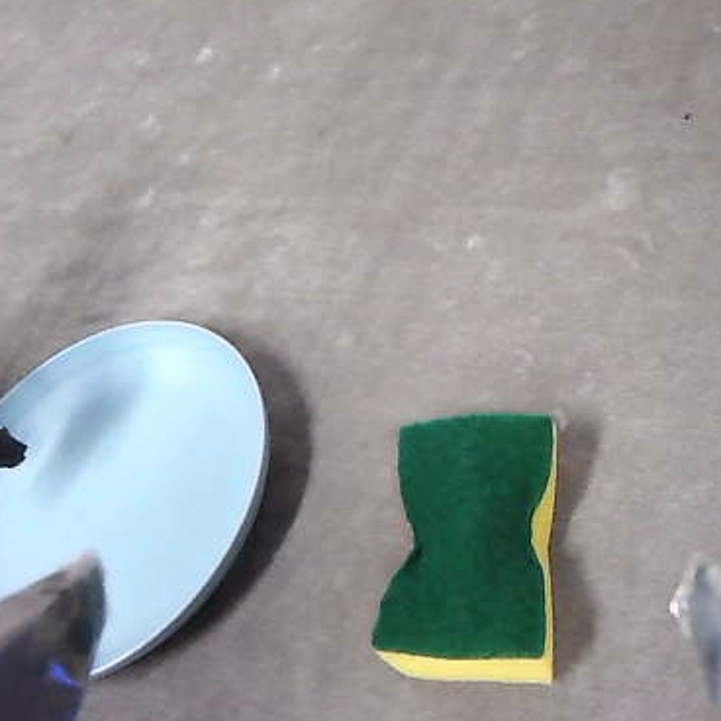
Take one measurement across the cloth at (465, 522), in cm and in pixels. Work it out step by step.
Real size ≈ 10.6 cm
Opposite edges: (462, 680), (468, 413)
Apparent size = √((468 - 462)² + (680 - 413)²) = 267 px
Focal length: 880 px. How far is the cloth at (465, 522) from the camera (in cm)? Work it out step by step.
Depth = focal length × real size / apparent size = 880 × 10.6 / 267 = 34.9 cm
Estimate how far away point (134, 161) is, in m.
0.62
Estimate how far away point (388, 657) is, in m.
0.33
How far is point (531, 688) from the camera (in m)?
0.33
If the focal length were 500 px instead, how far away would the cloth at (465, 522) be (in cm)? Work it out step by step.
Depth = focal length × real size / apparent size = 500 × 10.6 / 267 = 19.9 cm
